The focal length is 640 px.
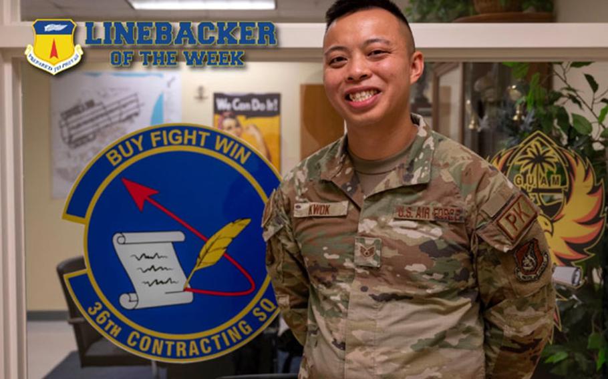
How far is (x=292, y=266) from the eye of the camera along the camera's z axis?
1571 mm

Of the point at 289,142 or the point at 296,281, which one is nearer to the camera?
the point at 296,281

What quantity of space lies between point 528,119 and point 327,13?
2.59ft

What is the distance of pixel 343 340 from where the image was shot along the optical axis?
4.53ft

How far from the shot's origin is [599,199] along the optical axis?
1.91m

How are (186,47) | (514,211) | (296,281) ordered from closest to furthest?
(514,211) < (296,281) < (186,47)

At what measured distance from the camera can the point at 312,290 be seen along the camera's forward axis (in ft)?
5.00

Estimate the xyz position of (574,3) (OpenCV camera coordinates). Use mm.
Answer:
(795, -548, 1870)

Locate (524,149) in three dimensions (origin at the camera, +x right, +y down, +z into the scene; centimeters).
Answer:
(66, -12, 192)

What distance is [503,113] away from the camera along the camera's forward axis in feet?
6.40

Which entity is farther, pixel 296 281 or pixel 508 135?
pixel 508 135

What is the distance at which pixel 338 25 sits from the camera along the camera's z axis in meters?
1.38

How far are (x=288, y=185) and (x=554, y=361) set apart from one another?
1037 mm

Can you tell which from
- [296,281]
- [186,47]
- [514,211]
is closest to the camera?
[514,211]

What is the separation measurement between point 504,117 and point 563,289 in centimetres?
55

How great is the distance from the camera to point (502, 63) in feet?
6.32

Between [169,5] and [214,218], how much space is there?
0.64 m

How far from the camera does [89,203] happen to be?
1883 millimetres

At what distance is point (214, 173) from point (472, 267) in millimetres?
846

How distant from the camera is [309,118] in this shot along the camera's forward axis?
1923mm

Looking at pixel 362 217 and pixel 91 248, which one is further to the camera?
pixel 91 248

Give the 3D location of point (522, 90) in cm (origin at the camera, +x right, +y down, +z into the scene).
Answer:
(67, -30, 194)

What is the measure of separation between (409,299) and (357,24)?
599mm
